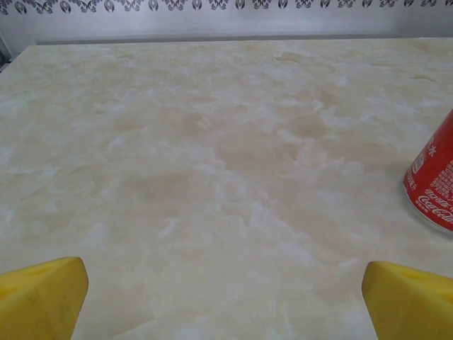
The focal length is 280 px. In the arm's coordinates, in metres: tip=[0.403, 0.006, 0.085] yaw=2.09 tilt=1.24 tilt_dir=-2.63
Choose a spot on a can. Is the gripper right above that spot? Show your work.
Can: pixel (428, 178)
Spot straight below the gripper: (220, 336)
Gap right in the picture ≈ 0.132 m
Gap up in the picture ≈ 0.081 m
Picture right, in the arm's axes = (cos(yaw), sin(yaw)) = (cos(2.09), sin(2.09)) = (-0.496, 0.868)
Picture up, in the arm's axes = (-sin(yaw), cos(yaw)) = (-0.868, -0.496)
Move = gap right · picture right + gap up · picture up = 0.132 · (-0.496, 0.868) + 0.081 · (-0.868, -0.496) = (-0.136, 0.074) m
New position = tip + move = (0.403, 0.006) + (-0.136, 0.074) = (0.267, 0.080) m
Length of the move = √((-0.136)² + 0.074²) = 0.155 m
Lined up (within 0.02 m)? 0.155 ≥ 0.02, so no
